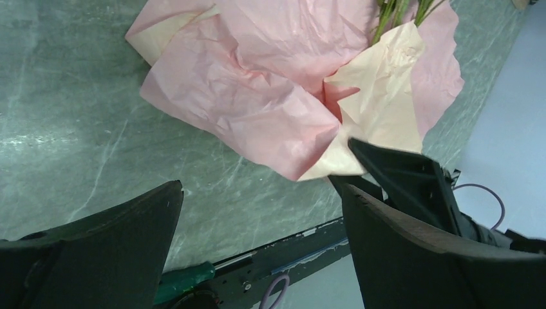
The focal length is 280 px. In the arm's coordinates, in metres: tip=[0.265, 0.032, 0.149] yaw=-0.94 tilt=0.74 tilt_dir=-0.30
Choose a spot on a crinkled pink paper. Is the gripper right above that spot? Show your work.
Crinkled pink paper: at (243, 65)
Going straight down, the gripper lands at: (173, 117)
Gap right in the image ≈ 0.062 m
Gap up in the image ≈ 0.043 m
Image right, in the arm's axes = (cos(yaw), sin(yaw)) = (cos(-0.94), sin(-0.94)) = (0.590, -0.808)
Image up, in the arm's axes = (-sin(yaw), cos(yaw)) = (0.808, 0.590)
Move = gap right * image right + gap up * image up = 0.062 * (0.590, -0.808) + 0.043 * (0.808, 0.590) = (0.071, -0.025) m
Goal = tip + move = (0.265, 0.032) + (0.071, -0.025) = (0.336, 0.007) m
Length of the move = sqrt(0.071^2 + (-0.025)^2) = 0.075 m
Lined up (within 0.02 m)? 0.075 >= 0.02, so no
